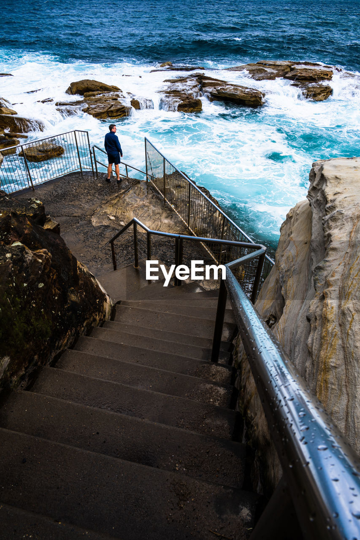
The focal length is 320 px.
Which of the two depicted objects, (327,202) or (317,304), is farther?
(327,202)

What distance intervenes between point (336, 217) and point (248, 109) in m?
23.4

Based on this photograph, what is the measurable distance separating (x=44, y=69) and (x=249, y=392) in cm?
3607

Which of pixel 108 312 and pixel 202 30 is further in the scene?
pixel 202 30

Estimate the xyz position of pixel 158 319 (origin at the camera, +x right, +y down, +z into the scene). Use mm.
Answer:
(-293, 656, 4254)

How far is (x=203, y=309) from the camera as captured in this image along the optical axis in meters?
4.62

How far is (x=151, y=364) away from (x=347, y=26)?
66.3 metres

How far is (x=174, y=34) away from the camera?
146 ft

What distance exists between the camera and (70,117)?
1942 centimetres

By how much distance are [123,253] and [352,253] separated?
5.93 metres

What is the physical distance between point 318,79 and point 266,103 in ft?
23.2

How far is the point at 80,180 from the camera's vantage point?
10.8m

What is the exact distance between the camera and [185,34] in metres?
44.4

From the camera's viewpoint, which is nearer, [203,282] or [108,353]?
[108,353]

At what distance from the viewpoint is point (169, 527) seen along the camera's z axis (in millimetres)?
1543

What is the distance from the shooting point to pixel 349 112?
22875 mm

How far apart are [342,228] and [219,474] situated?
1964 millimetres

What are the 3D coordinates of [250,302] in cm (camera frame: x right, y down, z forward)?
(37, 17, 166)

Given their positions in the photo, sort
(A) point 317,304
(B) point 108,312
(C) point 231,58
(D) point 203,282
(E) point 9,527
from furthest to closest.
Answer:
1. (C) point 231,58
2. (D) point 203,282
3. (B) point 108,312
4. (A) point 317,304
5. (E) point 9,527

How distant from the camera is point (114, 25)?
5100 cm

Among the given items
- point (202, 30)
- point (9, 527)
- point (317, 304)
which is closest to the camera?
point (9, 527)

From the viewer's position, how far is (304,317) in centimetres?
226

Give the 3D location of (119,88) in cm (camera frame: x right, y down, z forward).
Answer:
(-449, -1351, 2372)
